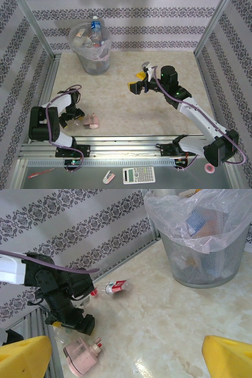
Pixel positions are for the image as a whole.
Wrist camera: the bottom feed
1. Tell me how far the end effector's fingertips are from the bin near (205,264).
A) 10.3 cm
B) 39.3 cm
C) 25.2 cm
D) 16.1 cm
B
